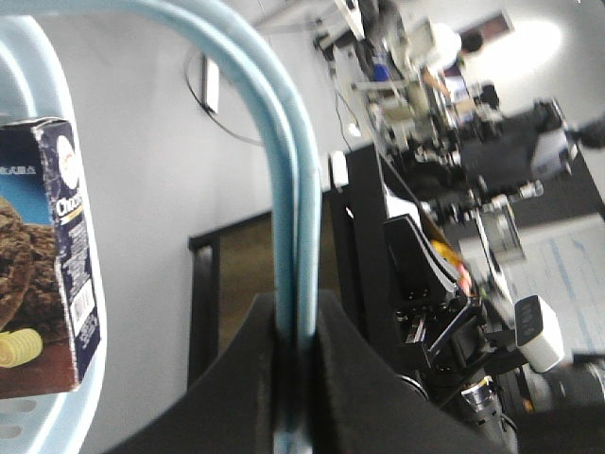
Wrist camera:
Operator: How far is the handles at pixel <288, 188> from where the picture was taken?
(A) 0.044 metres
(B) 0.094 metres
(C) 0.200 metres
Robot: B
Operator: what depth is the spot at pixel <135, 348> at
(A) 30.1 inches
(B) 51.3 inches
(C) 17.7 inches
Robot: B
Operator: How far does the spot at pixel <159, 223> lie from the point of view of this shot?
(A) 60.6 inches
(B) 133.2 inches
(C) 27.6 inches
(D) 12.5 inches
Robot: A
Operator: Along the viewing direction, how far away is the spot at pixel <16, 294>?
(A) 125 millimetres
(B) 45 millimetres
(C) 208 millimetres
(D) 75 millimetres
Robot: C
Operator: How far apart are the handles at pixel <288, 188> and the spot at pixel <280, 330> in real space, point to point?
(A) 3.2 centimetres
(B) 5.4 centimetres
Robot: A
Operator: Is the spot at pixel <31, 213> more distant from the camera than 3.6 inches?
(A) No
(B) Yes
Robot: B
